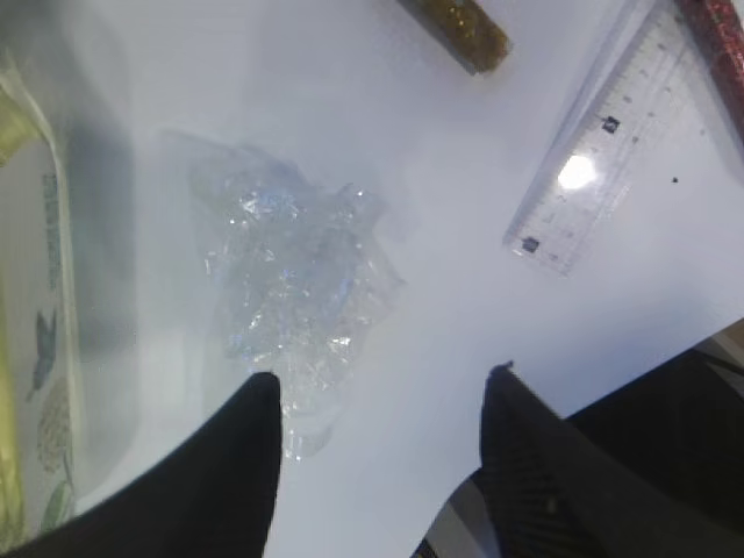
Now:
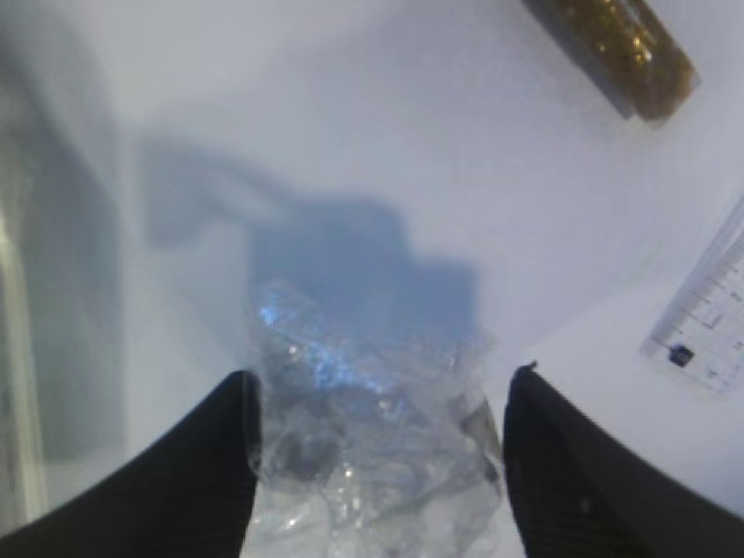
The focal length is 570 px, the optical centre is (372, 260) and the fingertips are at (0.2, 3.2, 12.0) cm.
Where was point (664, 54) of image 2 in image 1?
[483, 25]
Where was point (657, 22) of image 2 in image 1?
[475, 5]
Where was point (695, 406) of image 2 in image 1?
[546, 283]
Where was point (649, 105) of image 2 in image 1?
[478, 60]
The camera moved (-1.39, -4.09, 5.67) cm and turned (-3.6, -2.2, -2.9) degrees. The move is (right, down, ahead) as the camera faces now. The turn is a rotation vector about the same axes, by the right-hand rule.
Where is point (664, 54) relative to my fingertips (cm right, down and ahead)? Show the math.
Match in image 1: (483, 25)
Lens distortion: small
With the camera's turn undone = (483, 25) rotated by (3.6, 2.2, 2.9) degrees = (523, -14)
Shift in x = 523 - 664 = -141 px
Pixels from centre = 523 - 372 = 151 px
Depth = (focal length * move right - pixels from centre * move ahead) / shift = (570 * (-1.39) - 151 * 5.67) / (-141) = (-792.3 - 856.17) / (-141) = -1648.47 / (-141) = 11.7 cm
Right of the camera = (x - centre x) * depth / focal length = (664 - 372) * 11.7 / 570 = 6.0 cm
Down from the camera = (y - centre y) * depth / focal length = (54 - 260) * 11.7 / 570 = -4.2 cm
Offset = (right, down, depth) - fingertips = (6.0, -4.2, 11.7) - (0.2, 3.2, 12.0) = (5.8, -7.4, -0.3) cm
Between the fingers? no
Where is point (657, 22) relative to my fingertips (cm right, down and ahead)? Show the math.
Match in image 1: (475, 5)
Lens distortion: small
With the camera's turn undone = (475, 5) rotated by (3.6, 2.2, 2.9) degrees = (516, -35)
Shift in x = 516 - 657 = -141 px
Pixels from centre = 516 - 372 = 144 px
Depth = (focal length * move right - pixels from centre * move ahead) / shift = (570 * (-1.39) - 144 * 5.67) / (-141) = (-792.3 - 816.48) / (-141) = -1608.78 / (-141) = 11.4 cm
Right of the camera = (x - centre x) * depth / focal length = (657 - 372) * 11.4 / 570 = 5.7 cm
Down from the camera = (y - centre y) * depth / focal length = (22 - 260) * 11.4 / 570 = -4.8 cm
Offset = (right, down, depth) - fingertips = (5.7, -4.8, 11.4) - (0.2, 3.2, 12.0) = (5.5, -8.0, -0.6) cm
Between the fingers? no
